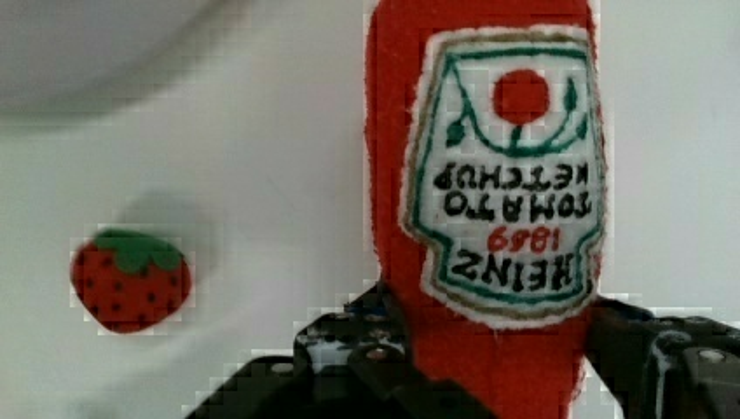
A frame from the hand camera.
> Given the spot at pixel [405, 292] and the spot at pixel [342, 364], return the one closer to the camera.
spot at pixel [342, 364]
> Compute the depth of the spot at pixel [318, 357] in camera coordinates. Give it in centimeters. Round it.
11
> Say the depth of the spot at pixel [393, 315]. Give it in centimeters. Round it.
13
